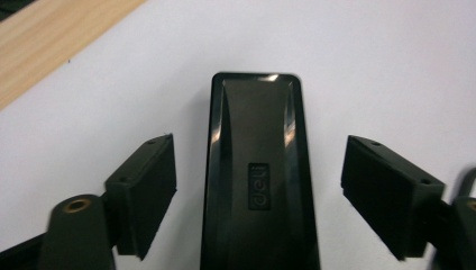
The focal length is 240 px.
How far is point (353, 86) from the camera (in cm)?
16.7
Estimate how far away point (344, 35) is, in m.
0.184
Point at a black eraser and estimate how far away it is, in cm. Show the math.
Position in the image: (258, 186)
Opposite edges: (207, 171), (309, 171)
Span in the image = 309 - 207 = 102 px
Physical span ≈ 4.7 cm
Depth = focal length × physical span / span in the image = 240 × 4.7 / 102 = 11.1 cm
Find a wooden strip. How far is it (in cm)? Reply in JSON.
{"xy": [49, 38], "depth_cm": 19.5}
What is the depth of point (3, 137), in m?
0.144
